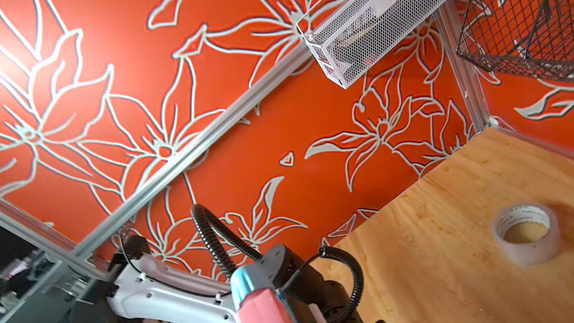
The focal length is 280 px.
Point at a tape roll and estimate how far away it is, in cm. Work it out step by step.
Pixel: (526, 253)
Endpoints: (520, 204), (532, 264)
Apparent size = sqrt((532 - 520)^2 + (264 - 204)^2) = 61 px
Actual size ≈ 10.0 cm
Depth = focal length * actual size / apparent size = 280 * 10.0 / 61 = 45.9 cm
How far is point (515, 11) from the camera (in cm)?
48.7
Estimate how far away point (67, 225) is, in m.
0.676
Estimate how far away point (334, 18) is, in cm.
58.3
